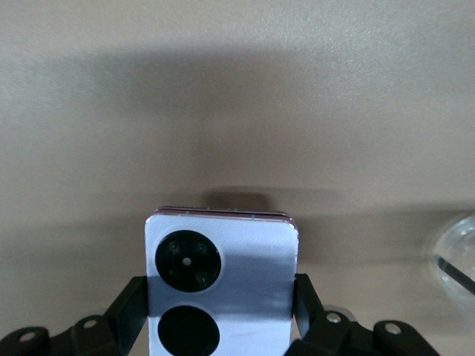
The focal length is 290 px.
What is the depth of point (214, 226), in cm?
13.5
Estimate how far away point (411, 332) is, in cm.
9.8
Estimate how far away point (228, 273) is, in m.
0.138
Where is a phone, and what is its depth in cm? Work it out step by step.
Position in the image: (221, 266)
Endpoints: (148, 281), (293, 281)
Apparent span = 293 - 148 = 145 px
Real span ≈ 7.1 cm
Distance from the camera = focal length · real span / apparent span = 290 · 7.1 / 145 = 14.2 cm
